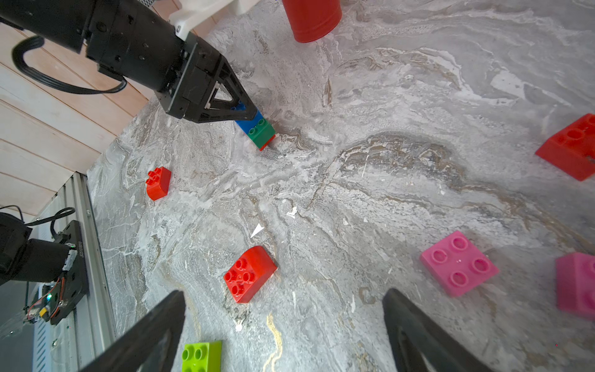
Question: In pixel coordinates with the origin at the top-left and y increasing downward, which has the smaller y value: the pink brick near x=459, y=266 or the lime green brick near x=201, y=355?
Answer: the pink brick

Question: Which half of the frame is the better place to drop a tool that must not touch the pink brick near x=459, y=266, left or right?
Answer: left

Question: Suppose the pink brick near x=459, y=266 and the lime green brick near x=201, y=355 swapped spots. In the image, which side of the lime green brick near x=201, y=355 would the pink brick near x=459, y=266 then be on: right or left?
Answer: left

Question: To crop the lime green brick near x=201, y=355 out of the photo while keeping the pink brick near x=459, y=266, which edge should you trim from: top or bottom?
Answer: bottom

